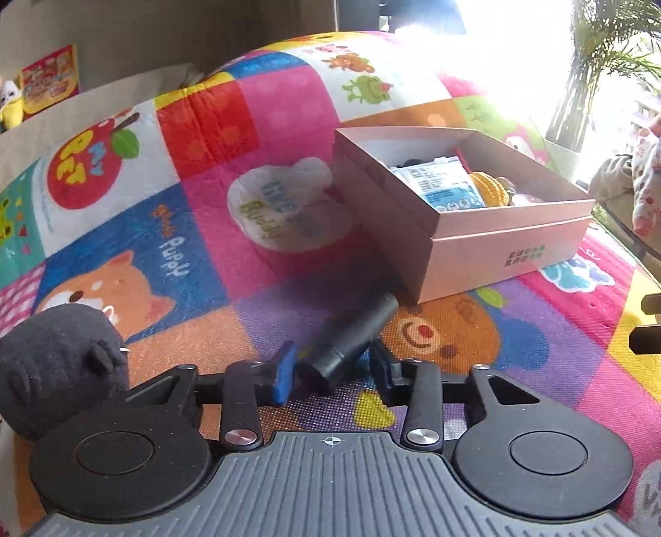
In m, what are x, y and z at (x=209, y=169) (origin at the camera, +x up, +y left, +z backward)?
(0.115, 0.136, -0.315)

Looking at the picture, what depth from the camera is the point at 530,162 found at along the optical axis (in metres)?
0.277

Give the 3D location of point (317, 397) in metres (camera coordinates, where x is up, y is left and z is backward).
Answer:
(-0.065, 0.007, -0.153)

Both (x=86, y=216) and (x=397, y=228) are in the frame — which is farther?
(x=86, y=216)

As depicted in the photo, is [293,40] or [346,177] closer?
[346,177]

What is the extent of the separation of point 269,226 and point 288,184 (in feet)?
0.253

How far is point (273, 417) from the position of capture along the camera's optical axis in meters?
0.144

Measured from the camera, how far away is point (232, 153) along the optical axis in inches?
12.54

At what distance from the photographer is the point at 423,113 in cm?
38.6

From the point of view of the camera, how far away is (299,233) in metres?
0.277

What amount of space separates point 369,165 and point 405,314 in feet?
0.404

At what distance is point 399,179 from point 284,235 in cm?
12.0

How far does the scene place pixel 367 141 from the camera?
0.321 metres

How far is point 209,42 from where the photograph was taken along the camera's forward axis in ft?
2.631

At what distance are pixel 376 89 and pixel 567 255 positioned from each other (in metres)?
0.313

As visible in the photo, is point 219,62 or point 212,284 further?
point 219,62

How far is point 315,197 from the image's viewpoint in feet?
1.090

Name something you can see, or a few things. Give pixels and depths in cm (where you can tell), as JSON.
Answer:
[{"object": "open pink box", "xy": [508, 248], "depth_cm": 19.7}, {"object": "colourful play mat", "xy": [207, 256], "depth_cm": 25.1}, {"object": "black plush toy", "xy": [54, 364]}, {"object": "black cylinder", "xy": [351, 343], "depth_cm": 14.7}]
